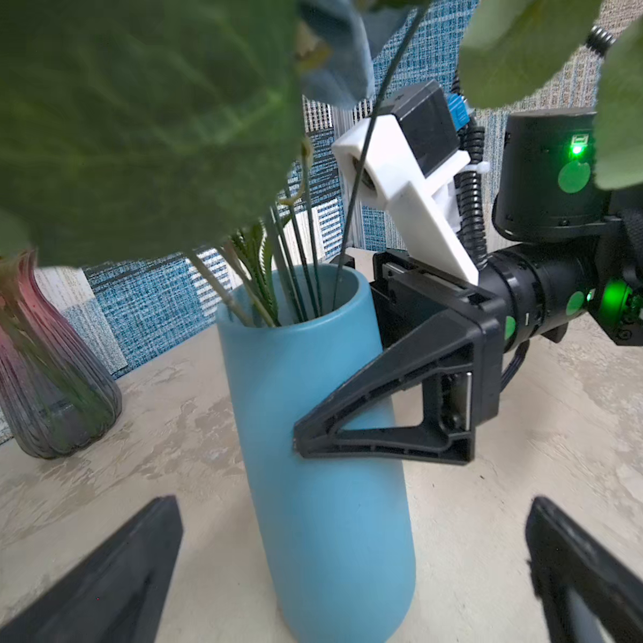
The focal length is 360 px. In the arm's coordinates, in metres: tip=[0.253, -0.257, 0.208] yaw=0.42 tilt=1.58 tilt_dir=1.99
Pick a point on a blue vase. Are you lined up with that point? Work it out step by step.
Blue vase: at (331, 507)
Spot straight below the gripper: below the image
Error right in the image ~ -0.015 m
Error up in the image ~ 0.054 m
Image right, in the arm's axes = (cos(yaw), sin(yaw)) = (cos(0.42), sin(0.42)) = (0.913, 0.408)
Image up, in the arm's axes = (-sin(yaw), cos(yaw)) = (-0.408, 0.913)
Move = error right * image right + error up * image up = -0.015 * (0.913, 0.408) + 0.054 * (-0.408, 0.913) = (-0.036, 0.043) m
New position = tip + move = (0.253, -0.257) + (-0.036, 0.043) = (0.217, -0.214) m
Length of the move = sqrt((-0.036)**2 + 0.043**2) = 0.056 m
Lined up (within 0.02 m)? 0.056 >= 0.02, so no
